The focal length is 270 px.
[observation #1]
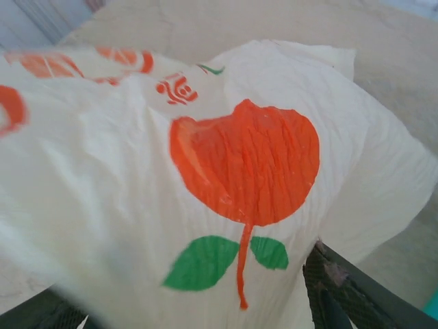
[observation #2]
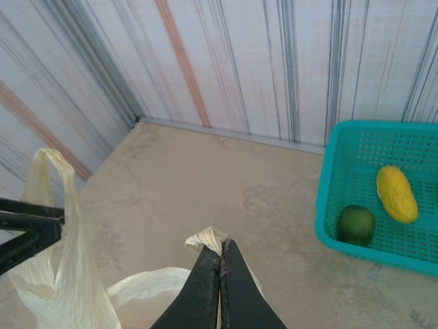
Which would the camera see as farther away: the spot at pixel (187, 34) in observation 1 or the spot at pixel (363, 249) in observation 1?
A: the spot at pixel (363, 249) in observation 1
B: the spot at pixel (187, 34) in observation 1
B
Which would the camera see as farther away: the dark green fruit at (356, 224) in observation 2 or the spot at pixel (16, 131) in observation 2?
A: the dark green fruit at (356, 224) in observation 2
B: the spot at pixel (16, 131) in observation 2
B
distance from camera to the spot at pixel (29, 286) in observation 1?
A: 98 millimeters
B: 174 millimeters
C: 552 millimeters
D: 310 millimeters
D
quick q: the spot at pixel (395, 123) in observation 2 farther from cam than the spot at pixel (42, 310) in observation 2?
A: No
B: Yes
B
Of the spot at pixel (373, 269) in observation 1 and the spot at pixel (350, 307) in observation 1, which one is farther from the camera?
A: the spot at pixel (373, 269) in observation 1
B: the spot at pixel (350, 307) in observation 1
A
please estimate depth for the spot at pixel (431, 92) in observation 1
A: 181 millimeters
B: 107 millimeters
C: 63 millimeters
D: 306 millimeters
D
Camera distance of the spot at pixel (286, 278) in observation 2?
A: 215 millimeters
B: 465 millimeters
B
